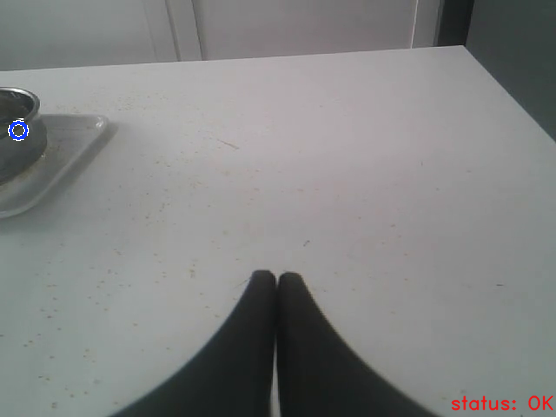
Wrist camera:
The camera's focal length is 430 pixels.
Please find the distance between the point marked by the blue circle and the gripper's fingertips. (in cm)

About 41.7 centimetres.

